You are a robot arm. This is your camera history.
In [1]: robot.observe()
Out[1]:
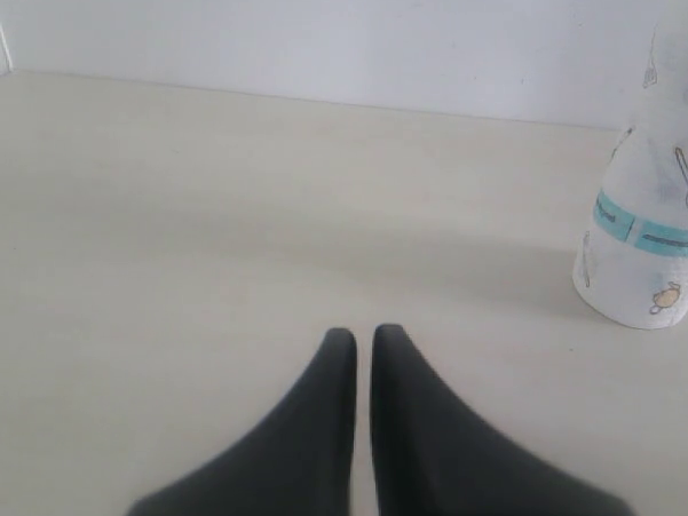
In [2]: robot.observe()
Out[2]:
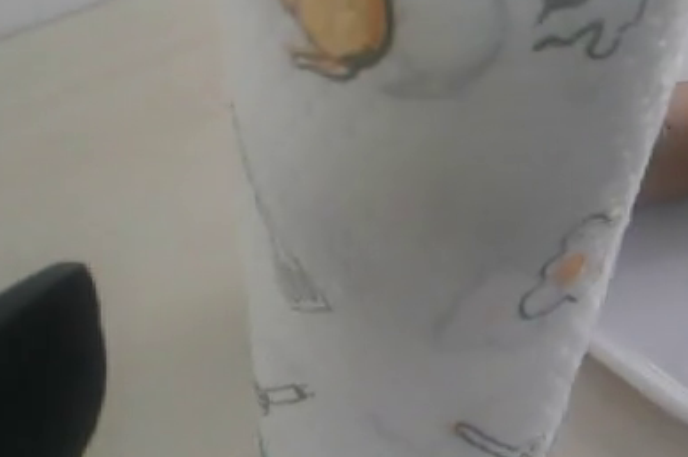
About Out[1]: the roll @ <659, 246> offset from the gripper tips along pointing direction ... 22.8 cm
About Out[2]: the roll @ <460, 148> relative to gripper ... left by 0.1 cm, then up by 2.7 cm, then forward by 1.0 cm
